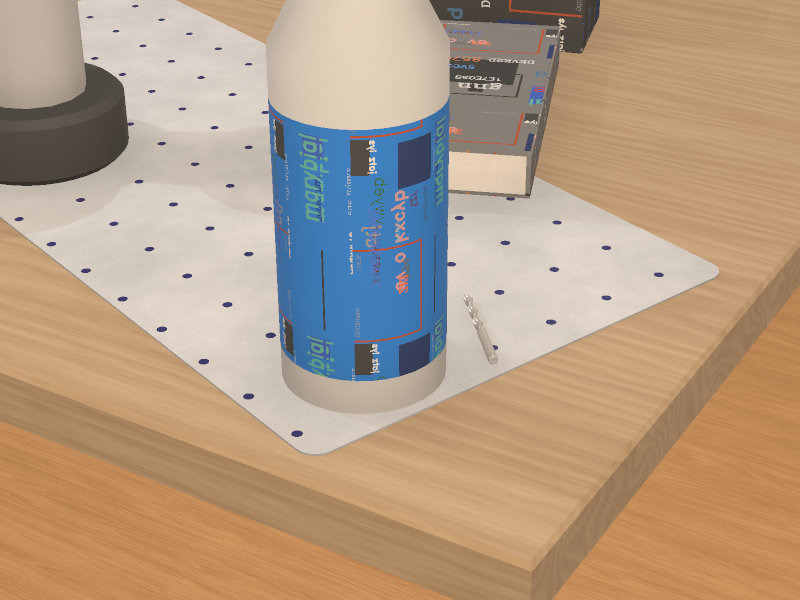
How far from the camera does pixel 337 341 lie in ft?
1.929

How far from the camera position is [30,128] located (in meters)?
0.762

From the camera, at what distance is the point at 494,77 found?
0.839m

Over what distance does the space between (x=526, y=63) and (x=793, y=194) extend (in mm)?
170

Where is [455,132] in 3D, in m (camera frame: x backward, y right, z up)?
(-0.776, 0.027, 0.083)

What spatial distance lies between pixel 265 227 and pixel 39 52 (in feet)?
0.470

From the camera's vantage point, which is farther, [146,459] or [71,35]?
[71,35]

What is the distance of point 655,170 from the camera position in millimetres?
794

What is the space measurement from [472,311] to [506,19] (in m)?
0.323

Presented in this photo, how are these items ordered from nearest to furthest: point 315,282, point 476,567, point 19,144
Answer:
1. point 476,567
2. point 315,282
3. point 19,144

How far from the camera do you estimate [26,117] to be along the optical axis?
2.512 feet

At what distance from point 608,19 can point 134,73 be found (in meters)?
0.299

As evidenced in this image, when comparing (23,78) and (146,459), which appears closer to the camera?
(146,459)

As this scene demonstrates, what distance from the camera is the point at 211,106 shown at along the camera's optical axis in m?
0.866

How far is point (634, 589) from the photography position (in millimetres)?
1791

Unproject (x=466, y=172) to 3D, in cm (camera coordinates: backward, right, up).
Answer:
(-76.5, 3.2, 6.2)

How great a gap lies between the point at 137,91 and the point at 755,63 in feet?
1.179

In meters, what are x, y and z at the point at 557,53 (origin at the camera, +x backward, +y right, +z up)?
(-0.895, 0.090, 0.141)

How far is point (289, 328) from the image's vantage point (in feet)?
1.974

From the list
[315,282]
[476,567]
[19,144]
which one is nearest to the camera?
[476,567]

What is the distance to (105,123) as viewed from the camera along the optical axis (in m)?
0.783

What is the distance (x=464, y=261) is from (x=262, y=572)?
117.5cm
